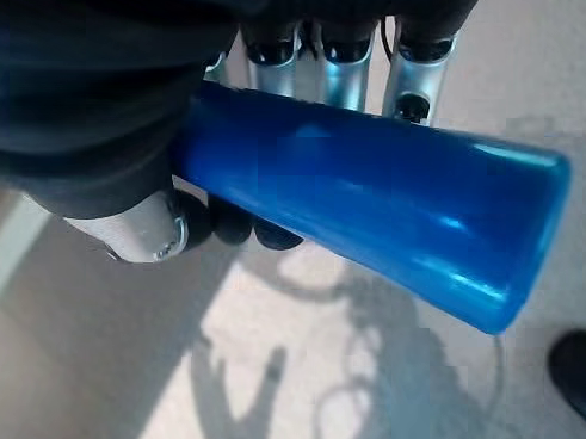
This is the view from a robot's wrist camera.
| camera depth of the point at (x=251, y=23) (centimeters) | 9.4 |
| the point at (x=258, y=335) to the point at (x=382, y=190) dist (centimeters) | 32.3 |
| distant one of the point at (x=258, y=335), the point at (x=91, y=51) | point at (x=258, y=335) |
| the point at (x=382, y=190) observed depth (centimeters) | 7.0 |
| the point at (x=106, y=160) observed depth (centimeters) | 6.4 |
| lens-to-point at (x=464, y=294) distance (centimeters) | 6.3 |
